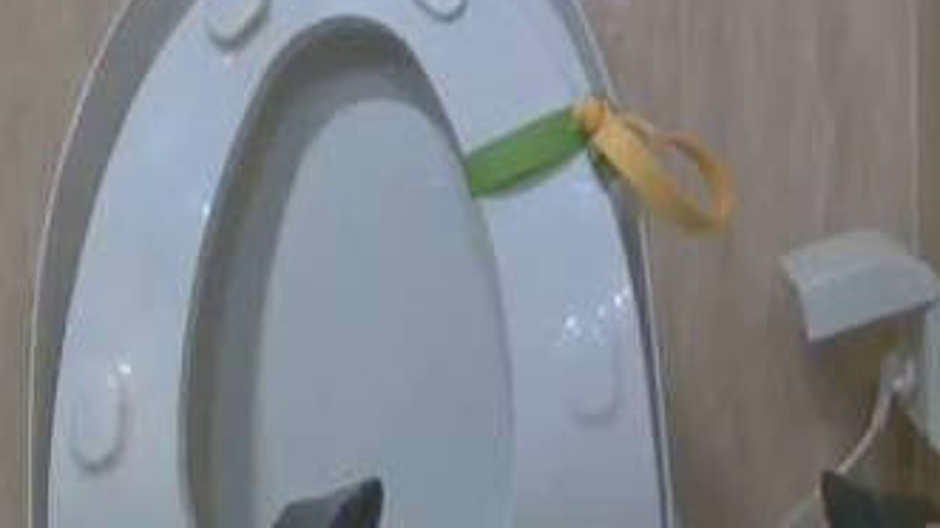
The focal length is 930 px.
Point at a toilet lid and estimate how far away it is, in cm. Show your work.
Location: (288, 310)
Opposite edges: (36, 335), (647, 277)
Apparent size = √((647 - 36)² + (335 - 277)²) = 614 px
Actual size ≈ 37.3 cm
Distance from the camera = focal length · actual size / apparent size = 930 · 37.3 / 614 = 56.5 cm
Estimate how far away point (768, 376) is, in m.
0.94
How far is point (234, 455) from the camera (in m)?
0.60
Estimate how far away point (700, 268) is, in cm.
92.0
